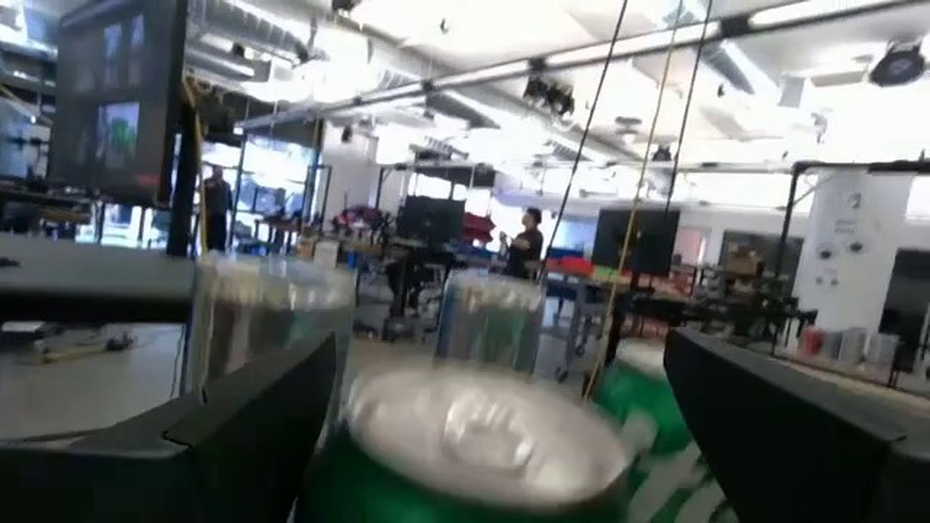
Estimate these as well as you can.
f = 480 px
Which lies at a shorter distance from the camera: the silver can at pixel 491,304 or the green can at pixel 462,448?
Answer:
green can
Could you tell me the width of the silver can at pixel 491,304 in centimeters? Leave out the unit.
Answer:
5.2
